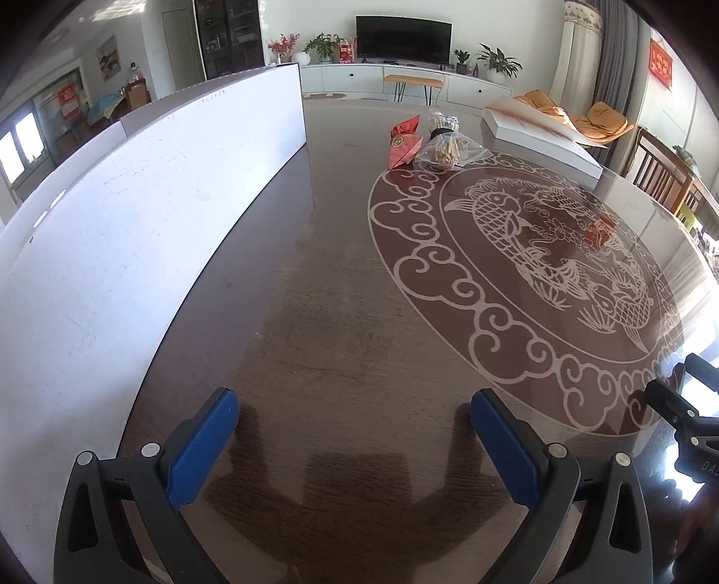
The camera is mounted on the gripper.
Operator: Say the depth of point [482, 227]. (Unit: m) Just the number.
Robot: 0.184
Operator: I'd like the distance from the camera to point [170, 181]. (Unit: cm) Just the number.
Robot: 11.3
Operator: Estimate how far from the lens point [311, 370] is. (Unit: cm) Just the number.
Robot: 12.7
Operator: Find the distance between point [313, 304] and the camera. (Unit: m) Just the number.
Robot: 0.148
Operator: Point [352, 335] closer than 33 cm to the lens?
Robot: Yep
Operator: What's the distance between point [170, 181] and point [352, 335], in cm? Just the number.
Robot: 12.9
